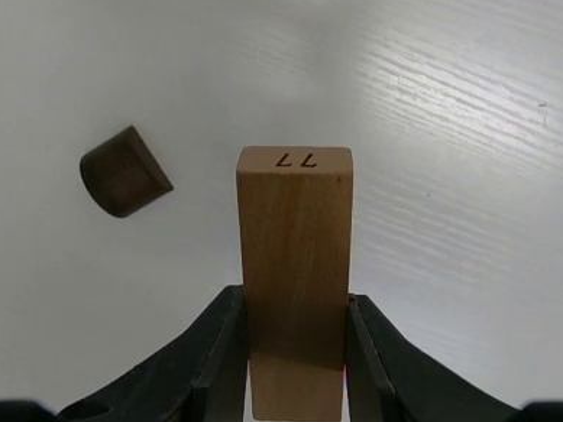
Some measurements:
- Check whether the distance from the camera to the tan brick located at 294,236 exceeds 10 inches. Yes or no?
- no
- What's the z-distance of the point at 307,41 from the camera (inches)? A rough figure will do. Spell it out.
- ten inches
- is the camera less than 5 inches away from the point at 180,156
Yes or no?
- no
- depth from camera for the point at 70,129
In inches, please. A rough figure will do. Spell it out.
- eleven inches
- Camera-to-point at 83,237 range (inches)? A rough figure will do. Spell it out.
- eleven inches
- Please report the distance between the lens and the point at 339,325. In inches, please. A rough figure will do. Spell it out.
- five inches
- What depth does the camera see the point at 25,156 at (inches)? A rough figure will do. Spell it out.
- eleven inches
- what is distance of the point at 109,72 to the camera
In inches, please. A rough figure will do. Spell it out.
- ten inches
